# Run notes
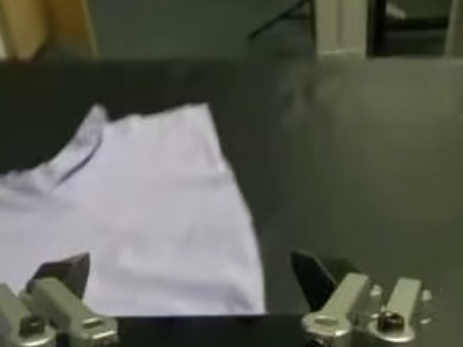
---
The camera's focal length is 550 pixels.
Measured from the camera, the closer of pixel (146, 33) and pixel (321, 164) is pixel (321, 164).
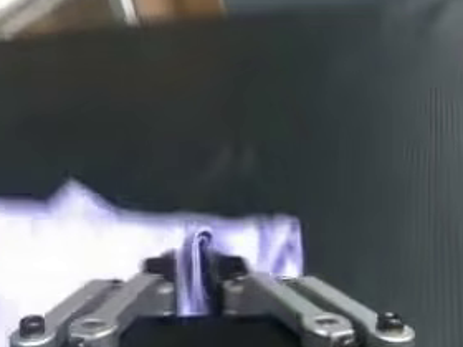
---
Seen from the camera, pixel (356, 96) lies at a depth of 36 cm.
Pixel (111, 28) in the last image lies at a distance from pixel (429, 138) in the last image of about 38 cm.
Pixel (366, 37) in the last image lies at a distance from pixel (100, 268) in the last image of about 27 cm.
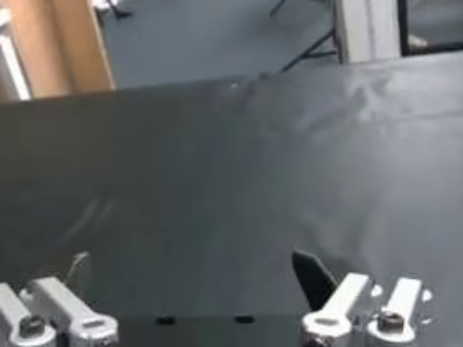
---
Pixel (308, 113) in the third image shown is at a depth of 50 cm.
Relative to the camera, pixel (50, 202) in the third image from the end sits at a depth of 44 cm.
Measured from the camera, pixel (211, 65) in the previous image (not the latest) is 44 cm away.
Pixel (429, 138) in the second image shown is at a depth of 31 cm.
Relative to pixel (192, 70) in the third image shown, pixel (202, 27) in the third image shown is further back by 60 cm.
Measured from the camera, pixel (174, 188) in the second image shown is 32 cm away.
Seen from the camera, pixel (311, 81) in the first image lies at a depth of 56 cm.
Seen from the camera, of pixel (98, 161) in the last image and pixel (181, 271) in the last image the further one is pixel (98, 161) in the last image.
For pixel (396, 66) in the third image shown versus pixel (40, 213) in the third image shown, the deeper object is pixel (396, 66) in the third image shown.
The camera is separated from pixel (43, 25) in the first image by 241 cm.
